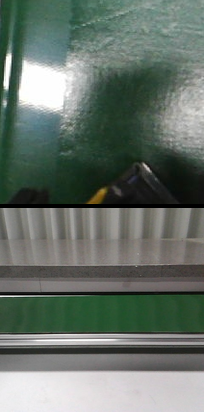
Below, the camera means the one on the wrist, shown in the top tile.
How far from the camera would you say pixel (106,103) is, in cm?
16.7 centimetres
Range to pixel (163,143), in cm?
16.6 centimetres
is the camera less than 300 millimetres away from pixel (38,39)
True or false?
true
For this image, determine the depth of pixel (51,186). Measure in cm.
16.9 centimetres
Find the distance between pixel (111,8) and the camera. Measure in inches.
6.5 inches
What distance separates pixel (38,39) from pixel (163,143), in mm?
58 millimetres
